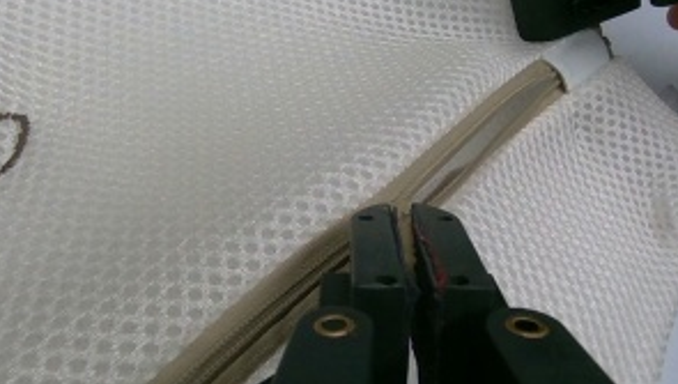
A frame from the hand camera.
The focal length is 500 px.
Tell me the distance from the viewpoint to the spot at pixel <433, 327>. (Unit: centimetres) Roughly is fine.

8 cm

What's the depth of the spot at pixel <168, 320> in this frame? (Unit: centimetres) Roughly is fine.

9 cm

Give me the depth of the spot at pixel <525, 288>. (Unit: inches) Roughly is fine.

5 in

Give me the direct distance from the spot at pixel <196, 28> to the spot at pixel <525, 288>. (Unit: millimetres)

133 mm

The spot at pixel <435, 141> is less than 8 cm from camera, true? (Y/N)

N

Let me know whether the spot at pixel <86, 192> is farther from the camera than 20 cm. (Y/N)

N

